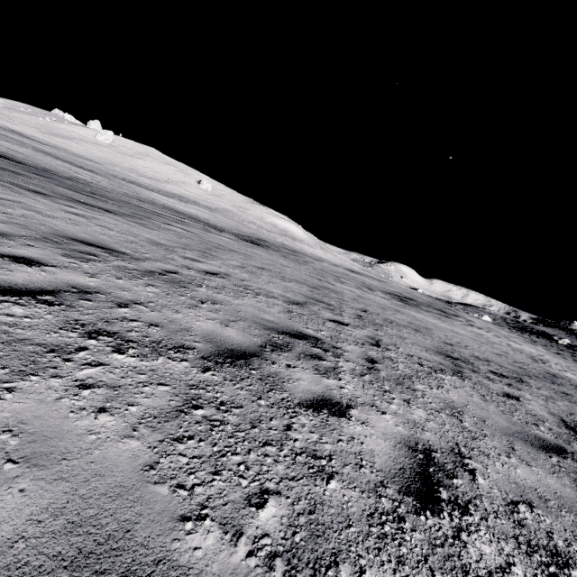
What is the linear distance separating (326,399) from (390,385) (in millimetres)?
1608

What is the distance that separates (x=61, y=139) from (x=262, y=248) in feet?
193

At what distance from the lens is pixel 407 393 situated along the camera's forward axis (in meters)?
4.21

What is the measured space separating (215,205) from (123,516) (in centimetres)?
6494

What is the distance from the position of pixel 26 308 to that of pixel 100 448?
1.83 metres

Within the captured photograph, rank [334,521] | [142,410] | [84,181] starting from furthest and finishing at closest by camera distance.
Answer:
[84,181]
[142,410]
[334,521]

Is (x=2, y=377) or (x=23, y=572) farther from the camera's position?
(x=2, y=377)

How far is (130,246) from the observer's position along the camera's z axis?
641cm

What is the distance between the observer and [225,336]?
371cm

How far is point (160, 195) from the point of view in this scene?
3744 centimetres

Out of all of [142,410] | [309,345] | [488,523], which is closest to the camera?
[142,410]

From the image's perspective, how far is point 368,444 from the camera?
104 inches

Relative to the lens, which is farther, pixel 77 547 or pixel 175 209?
pixel 175 209

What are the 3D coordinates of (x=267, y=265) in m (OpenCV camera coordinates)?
(-0.92, -1.00, 12.50)

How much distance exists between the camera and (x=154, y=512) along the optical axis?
4.61 feet

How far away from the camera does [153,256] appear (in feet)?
20.8

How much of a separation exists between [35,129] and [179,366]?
245 ft

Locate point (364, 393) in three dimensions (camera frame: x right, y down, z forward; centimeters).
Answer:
(96, 133, 365)

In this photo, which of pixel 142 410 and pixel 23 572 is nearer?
pixel 23 572

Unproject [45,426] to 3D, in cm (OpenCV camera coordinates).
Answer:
(-136, 77, 162)

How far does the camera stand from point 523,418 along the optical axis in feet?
17.0

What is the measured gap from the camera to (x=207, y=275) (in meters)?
6.57

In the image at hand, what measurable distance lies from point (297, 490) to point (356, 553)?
0.44 metres
